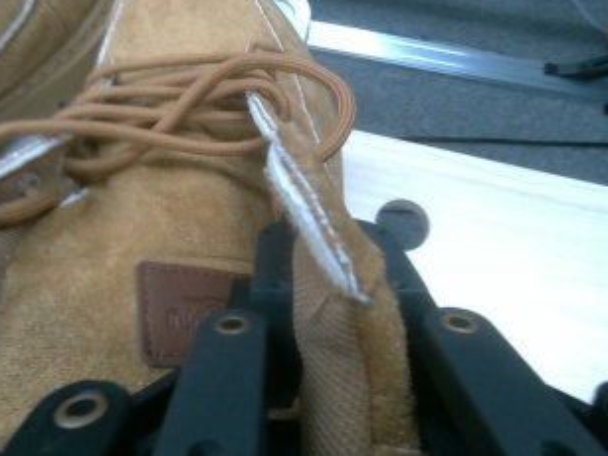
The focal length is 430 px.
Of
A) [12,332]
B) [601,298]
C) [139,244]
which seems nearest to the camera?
[12,332]

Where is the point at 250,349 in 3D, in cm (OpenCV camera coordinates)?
(-0.8, 1.8, 6.5)

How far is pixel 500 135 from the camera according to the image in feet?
3.890

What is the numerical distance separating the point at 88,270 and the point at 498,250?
0.370 meters

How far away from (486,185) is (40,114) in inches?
14.55

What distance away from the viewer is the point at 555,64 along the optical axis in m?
1.256

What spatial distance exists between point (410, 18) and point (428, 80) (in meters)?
0.216

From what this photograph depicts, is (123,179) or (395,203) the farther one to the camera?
(395,203)

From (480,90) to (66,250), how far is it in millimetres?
1305

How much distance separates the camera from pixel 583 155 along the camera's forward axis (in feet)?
3.880

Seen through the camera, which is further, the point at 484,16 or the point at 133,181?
the point at 484,16

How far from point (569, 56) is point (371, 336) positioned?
59.55 inches

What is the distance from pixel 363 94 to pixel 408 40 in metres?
0.232

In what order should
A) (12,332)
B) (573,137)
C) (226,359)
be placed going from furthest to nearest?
(573,137)
(12,332)
(226,359)

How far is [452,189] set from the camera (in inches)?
16.30

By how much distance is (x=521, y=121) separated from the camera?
120.2cm

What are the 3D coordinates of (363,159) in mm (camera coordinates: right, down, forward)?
(57, -66, 420)

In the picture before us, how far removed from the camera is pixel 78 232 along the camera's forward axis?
0.381 feet

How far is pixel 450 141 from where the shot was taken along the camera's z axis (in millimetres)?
1172

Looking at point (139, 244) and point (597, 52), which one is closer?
point (139, 244)

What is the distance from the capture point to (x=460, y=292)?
384mm

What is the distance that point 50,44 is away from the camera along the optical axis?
0.639 ft

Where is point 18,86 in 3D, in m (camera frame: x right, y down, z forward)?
(-0.134, -0.067, 0.194)
